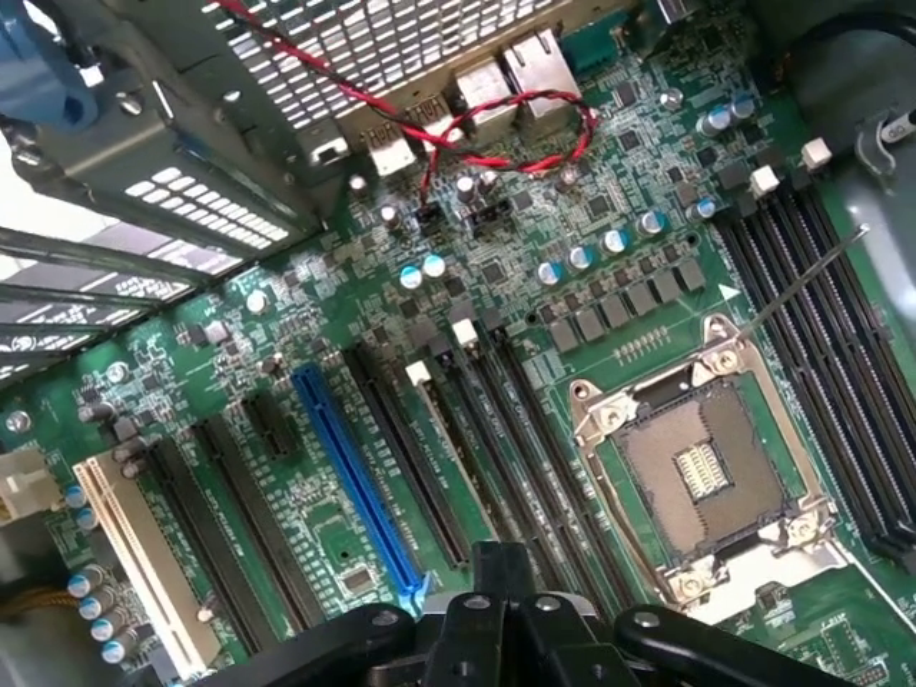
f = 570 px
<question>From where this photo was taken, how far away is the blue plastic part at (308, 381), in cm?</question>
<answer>20.3 centimetres</answer>
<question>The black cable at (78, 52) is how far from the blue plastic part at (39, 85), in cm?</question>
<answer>1.1 centimetres</answer>
